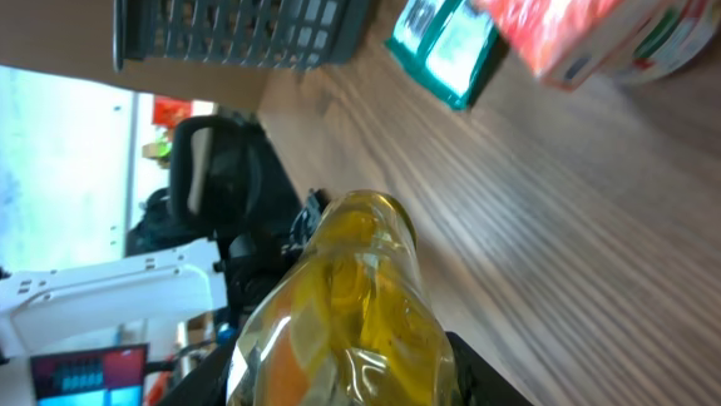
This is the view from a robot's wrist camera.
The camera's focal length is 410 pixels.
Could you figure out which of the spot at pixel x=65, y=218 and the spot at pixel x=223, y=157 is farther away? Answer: the spot at pixel x=65, y=218
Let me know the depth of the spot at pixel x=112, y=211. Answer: 2.76m
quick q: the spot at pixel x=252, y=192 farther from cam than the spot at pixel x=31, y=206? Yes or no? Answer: no
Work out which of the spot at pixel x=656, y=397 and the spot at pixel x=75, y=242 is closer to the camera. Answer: the spot at pixel x=656, y=397
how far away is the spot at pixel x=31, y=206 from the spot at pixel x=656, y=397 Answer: 3.29m
